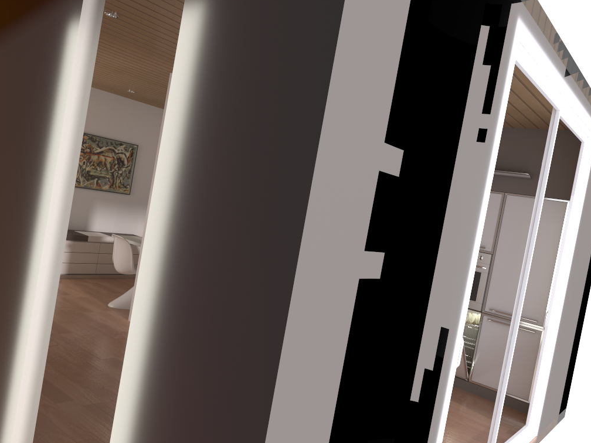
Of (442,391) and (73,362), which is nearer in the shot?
(442,391)

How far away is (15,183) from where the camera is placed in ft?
8.34

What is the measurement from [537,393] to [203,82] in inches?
157

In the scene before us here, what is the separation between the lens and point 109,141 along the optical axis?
788cm

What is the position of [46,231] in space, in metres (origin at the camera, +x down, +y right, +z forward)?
(0.04, -1.11, 2.32)

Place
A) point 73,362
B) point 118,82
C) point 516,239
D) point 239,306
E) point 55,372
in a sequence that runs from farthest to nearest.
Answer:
1. point 118,82
2. point 516,239
3. point 73,362
4. point 55,372
5. point 239,306

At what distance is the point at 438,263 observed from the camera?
2.18 metres

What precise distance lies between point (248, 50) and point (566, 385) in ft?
16.2

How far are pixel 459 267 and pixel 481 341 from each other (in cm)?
321

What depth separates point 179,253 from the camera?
1.74 m

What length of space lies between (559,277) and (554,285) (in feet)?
0.29

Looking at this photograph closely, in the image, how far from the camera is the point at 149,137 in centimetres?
841

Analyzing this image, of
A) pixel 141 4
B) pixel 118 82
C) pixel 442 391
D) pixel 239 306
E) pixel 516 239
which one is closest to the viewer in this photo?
pixel 239 306

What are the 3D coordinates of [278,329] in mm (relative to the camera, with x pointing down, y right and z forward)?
(301, -48, 1453)

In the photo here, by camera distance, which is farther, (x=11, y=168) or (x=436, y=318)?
(x=11, y=168)

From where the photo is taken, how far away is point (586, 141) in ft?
14.0

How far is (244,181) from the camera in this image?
1.58 metres

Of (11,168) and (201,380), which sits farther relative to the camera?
(11,168)

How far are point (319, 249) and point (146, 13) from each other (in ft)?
9.39

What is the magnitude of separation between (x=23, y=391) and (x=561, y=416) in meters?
4.96

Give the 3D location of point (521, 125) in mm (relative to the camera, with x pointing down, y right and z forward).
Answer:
(-930, 2192, 5035)

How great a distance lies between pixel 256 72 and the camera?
1.59 meters

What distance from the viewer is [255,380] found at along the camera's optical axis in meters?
1.49
